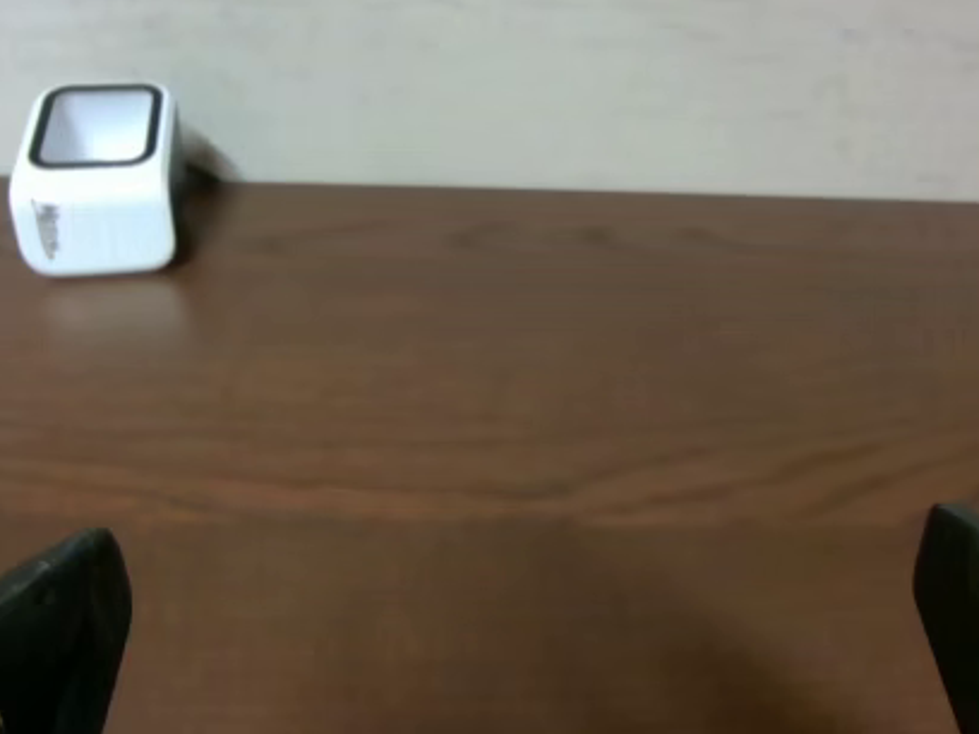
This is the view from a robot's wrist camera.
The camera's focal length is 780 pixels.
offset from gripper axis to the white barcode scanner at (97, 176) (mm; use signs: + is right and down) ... (-243, 49)
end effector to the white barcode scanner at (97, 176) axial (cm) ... 37
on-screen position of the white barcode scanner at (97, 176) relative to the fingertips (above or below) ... above
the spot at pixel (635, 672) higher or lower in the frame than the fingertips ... lower
